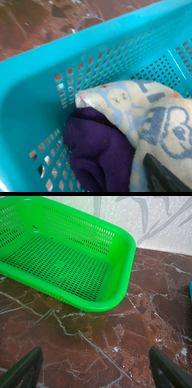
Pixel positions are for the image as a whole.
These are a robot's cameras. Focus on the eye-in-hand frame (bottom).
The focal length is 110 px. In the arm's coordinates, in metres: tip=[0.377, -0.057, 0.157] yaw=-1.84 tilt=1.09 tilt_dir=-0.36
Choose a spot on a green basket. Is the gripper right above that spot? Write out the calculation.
Green basket: at (131, 250)
Spot straight below the gripper: (81, 365)
Offset right in the picture ~ 0.100 m
Offset up in the picture ~ 0.219 m
Picture right, in the arm's axes = (cos(yaw), sin(yaw)) = (cos(-1.84), sin(-1.84)) = (-0.266, -0.964)
Picture up, in the arm's axes = (-sin(yaw), cos(yaw)) = (0.964, -0.266)
Move = offset right * picture right + offset up * picture up = 0.100 * (-0.266, -0.964) + 0.219 * (0.964, -0.266) = (0.185, -0.155) m
Goal = tip + move = (0.377, -0.057) + (0.185, -0.155) = (0.562, -0.212) m
Distance to move = sqrt(0.185**2 + (-0.155)**2) = 0.241 m
Lined up (within 0.02 m)? 0.241 >= 0.02, so no
